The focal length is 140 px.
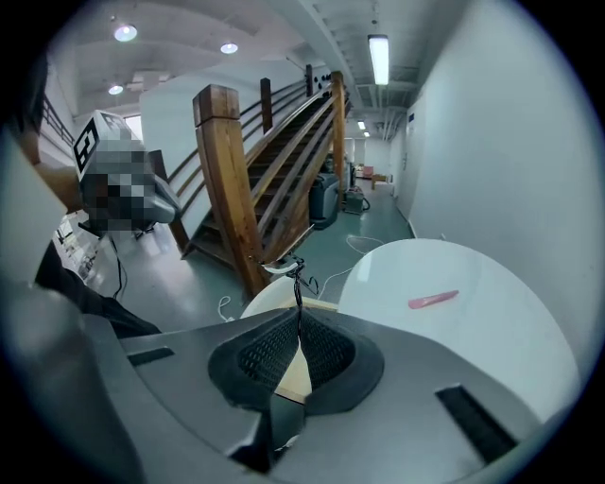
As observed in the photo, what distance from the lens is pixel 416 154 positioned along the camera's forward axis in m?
1.68

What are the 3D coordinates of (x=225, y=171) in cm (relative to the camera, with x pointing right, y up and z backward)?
(-32.2, 28.3, -52.6)

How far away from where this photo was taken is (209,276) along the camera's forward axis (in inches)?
51.62

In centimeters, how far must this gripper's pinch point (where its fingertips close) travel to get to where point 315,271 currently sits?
124.0

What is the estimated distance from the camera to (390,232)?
1.88 metres

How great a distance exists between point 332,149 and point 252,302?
2.48m

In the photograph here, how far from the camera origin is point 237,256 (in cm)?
76.0

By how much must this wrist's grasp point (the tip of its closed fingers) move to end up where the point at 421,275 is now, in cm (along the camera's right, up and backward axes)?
(23.8, -1.8, -12.1)

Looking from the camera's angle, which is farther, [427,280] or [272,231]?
[272,231]

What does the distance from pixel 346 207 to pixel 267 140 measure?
78.77 inches

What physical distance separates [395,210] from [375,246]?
1.69 metres

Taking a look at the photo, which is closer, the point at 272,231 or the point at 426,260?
the point at 426,260

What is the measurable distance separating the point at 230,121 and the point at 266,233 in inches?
36.09

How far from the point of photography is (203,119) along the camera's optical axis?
1.328 feet

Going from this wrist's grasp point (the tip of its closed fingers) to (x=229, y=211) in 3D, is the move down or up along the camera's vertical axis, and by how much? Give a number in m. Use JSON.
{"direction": "up", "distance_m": 0.179}

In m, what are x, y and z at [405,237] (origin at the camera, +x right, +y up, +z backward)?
(1.412, 0.019, -1.724)

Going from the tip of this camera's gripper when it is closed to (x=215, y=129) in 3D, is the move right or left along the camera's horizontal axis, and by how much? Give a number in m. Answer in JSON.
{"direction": "left", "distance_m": 0.329}

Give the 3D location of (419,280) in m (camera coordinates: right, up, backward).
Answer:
(0.219, -0.077, -0.219)

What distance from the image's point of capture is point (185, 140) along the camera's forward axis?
126.3cm

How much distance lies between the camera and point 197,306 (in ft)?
3.34

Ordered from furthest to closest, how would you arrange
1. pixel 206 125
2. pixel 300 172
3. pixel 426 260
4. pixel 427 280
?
pixel 300 172 → pixel 206 125 → pixel 426 260 → pixel 427 280

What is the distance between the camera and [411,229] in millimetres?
1759

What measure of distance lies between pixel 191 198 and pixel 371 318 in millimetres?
2164

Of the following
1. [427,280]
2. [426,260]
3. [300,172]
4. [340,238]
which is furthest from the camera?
[340,238]

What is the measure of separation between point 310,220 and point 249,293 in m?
1.24

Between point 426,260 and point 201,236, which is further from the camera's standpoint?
point 201,236

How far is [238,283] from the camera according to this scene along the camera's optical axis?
1.24m
